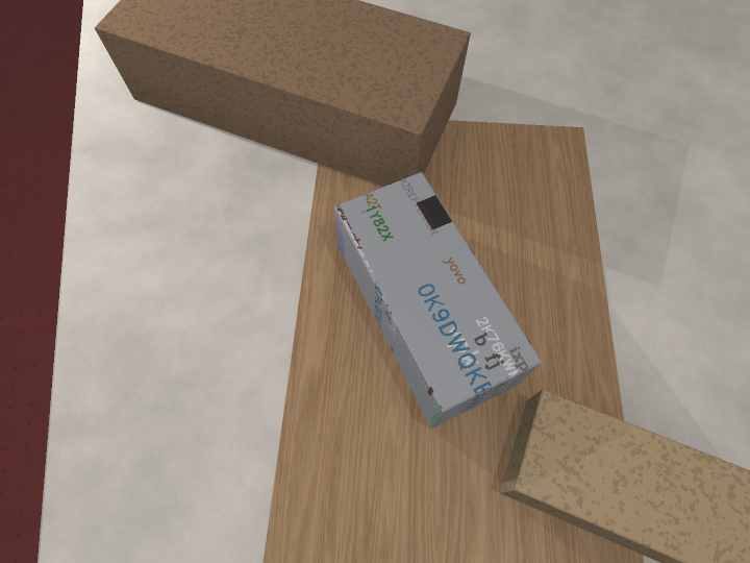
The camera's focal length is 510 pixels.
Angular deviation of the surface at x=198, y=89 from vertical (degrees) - 0°
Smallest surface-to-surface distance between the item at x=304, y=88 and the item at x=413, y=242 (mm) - 17 millimeters
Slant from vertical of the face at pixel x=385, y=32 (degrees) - 90°
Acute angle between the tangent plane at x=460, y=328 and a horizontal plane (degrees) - 0°
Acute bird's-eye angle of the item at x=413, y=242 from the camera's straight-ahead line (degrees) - 27°
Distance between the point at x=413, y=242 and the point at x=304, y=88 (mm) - 124 millimeters
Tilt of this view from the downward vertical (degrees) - 25°
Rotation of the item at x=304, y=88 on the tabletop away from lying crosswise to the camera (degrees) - 23°
